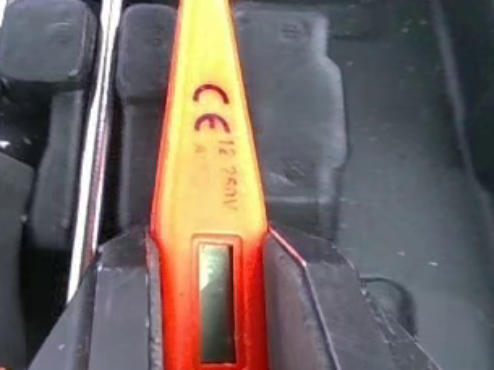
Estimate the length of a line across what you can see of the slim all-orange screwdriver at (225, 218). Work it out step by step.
Real size ≈ 1.7 cm
Opposite edges: (152, 221), (266, 217)
Size in the image = √((266 - 152)² + (221 - 217)²) = 114 px
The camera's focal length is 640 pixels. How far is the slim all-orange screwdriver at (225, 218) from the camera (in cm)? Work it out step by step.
Depth = focal length × real size / size in the image = 640 × 1.7 / 114 = 9.5 cm
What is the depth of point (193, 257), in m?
0.091
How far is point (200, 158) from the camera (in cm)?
9.5
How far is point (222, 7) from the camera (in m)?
0.102
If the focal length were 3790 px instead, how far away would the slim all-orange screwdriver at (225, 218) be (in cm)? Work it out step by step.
Depth = focal length × real size / size in the image = 3790 × 1.7 / 114 = 56.5 cm
